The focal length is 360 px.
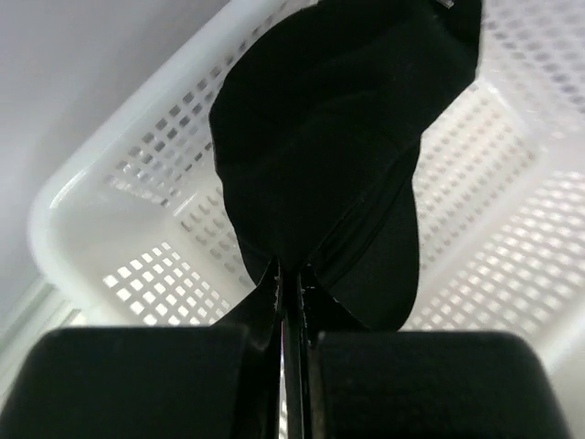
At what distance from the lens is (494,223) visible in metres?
0.292

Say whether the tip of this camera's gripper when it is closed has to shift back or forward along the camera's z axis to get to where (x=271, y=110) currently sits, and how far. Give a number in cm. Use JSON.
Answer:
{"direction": "forward", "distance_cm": 4.0}

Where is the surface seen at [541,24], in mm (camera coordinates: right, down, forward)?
(170, -137, 244)

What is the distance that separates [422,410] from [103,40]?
206 millimetres

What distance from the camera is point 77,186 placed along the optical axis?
0.170 m

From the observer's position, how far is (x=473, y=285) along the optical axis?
272 millimetres

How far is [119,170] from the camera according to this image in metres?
0.182

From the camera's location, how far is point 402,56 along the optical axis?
0.186 meters

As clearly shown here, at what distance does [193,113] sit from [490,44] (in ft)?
0.786

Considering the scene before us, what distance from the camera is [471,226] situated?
11.57 inches

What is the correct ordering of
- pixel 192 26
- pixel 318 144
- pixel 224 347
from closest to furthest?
pixel 224 347 < pixel 318 144 < pixel 192 26

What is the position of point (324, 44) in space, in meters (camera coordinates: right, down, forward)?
(0.015, -0.094, 0.187)

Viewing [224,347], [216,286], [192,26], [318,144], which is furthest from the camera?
[216,286]

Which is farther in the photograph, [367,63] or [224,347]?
[367,63]

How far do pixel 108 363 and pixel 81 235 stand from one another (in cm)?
16.6

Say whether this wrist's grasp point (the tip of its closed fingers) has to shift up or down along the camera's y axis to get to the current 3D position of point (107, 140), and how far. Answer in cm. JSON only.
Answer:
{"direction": "up", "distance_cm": 5.7}

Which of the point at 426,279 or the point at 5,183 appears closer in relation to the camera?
the point at 5,183

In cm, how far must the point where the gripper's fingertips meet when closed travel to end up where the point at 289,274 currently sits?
2.7

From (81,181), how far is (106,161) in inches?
0.59

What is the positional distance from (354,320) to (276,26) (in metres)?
0.168

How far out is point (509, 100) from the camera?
0.952 ft

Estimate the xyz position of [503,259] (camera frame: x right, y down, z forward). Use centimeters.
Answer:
(15.8, 2.8, 27.1)

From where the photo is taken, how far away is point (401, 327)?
28.7 centimetres

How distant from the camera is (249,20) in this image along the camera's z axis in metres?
0.179

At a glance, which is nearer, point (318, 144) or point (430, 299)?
point (318, 144)

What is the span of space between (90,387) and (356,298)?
0.793 feet

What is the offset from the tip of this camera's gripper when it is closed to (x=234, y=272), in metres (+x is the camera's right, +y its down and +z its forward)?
(-0.046, 0.021, 0.131)
